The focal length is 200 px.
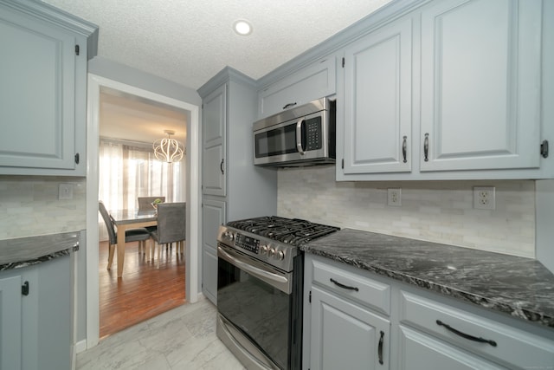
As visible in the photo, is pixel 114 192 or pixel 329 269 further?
pixel 114 192

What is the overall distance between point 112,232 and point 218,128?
2.37 meters

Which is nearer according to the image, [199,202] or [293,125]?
[293,125]

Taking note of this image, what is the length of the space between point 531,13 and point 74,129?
242 cm

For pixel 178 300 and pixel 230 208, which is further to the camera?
pixel 178 300

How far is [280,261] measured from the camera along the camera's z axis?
1.21m

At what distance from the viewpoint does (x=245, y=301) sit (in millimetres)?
1460

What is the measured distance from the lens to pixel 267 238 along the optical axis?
1.33 meters

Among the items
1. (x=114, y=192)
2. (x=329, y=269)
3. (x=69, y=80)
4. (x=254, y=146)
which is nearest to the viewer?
(x=329, y=269)

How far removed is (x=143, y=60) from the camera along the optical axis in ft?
5.60

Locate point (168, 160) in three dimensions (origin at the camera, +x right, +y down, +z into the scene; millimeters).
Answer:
(-2052, -458, 3787)

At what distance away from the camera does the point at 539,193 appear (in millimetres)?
948

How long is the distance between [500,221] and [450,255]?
1.09 ft

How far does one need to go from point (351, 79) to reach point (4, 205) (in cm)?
246

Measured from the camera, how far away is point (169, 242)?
118 inches

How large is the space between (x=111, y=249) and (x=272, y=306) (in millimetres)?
2938

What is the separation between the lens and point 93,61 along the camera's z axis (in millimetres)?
1633

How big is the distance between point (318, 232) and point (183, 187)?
5267 mm

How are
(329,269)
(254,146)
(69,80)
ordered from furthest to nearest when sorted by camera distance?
(254,146)
(69,80)
(329,269)

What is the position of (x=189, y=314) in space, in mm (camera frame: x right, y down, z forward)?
(-887, 1302, 2023)

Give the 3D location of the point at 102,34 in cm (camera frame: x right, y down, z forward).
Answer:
(-122, -105, 140)

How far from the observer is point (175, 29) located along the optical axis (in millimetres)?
1348

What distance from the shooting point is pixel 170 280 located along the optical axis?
2.68 metres
